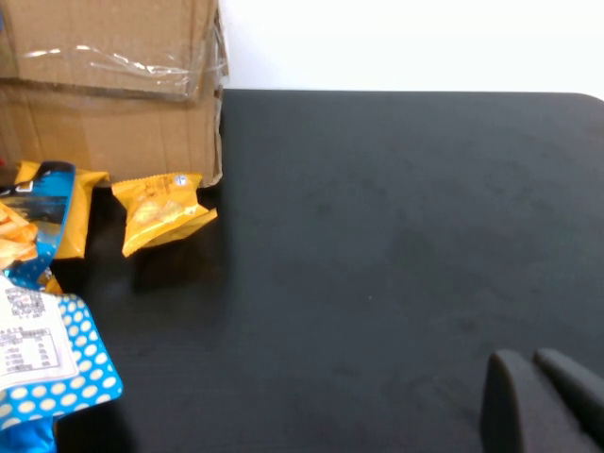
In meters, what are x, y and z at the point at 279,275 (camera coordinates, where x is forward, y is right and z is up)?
(0.426, -0.015, -0.027)

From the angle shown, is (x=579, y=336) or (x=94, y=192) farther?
(x=94, y=192)

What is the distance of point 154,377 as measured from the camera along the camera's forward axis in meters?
0.351

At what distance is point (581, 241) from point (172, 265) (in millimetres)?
342

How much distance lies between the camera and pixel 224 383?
0.353m

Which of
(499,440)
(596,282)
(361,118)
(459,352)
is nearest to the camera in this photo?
(499,440)

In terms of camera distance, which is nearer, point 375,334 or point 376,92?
point 375,334

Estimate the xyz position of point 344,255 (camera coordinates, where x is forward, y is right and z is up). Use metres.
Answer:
(0.449, 0.035, -0.013)

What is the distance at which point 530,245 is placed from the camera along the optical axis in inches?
18.93

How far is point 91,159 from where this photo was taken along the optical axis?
0.456 metres

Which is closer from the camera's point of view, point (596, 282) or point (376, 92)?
point (596, 282)

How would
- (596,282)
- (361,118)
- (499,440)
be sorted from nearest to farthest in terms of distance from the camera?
(499,440), (596,282), (361,118)

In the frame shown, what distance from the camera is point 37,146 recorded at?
441 millimetres

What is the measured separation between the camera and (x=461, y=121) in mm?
623

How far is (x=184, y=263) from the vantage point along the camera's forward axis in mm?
424

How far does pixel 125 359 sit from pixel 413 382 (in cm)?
18.2

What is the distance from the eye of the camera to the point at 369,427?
34.2cm

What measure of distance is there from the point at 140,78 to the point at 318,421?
258 millimetres

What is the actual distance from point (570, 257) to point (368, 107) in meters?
0.263

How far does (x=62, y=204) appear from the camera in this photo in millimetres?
408

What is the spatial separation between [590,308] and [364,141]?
0.841ft

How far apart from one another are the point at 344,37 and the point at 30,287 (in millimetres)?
425

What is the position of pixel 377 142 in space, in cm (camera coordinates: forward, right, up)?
(57.4, 7.8, 9.6)
